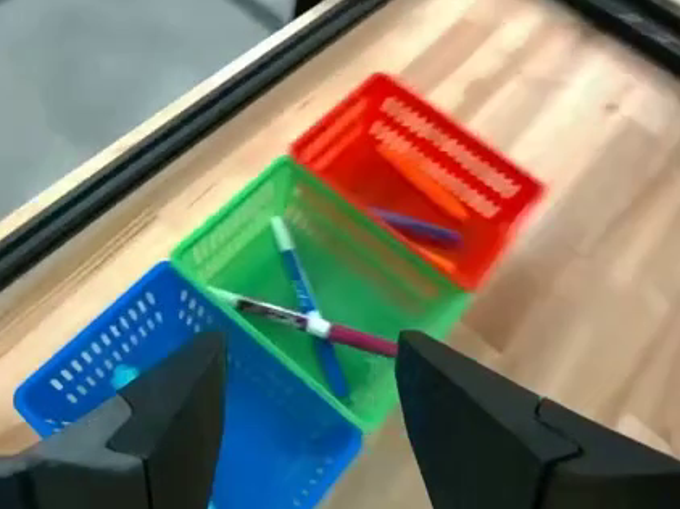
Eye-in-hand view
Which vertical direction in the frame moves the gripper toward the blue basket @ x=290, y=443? Down.
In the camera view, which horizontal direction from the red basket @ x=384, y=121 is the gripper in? Left.
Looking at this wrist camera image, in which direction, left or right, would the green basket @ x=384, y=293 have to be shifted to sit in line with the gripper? Left.
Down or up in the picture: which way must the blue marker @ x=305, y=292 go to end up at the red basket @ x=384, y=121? Up.
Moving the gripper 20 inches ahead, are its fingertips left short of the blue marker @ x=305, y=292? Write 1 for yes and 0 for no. 0
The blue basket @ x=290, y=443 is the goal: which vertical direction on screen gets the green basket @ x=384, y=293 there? Down.
